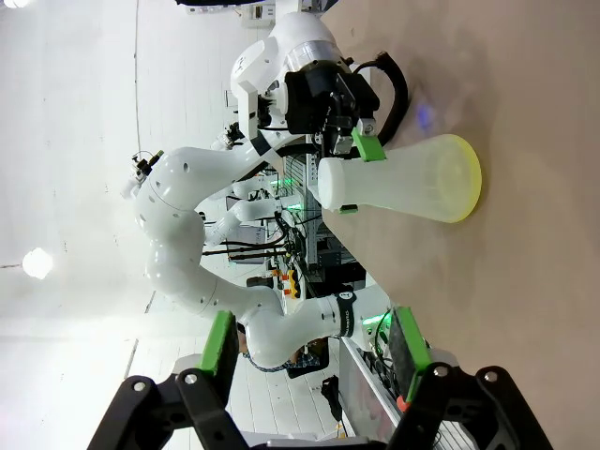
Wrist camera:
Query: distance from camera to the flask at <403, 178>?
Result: About 33.1 centimeters from the camera.
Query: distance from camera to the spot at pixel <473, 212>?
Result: About 35.4 centimeters from the camera.
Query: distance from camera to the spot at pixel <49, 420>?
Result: About 228.7 centimeters from the camera.
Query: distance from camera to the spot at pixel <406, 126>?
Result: About 47.8 centimeters from the camera.
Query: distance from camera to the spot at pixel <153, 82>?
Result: About 373.7 centimeters from the camera.
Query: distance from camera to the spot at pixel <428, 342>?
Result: About 46.6 centimeters from the camera.
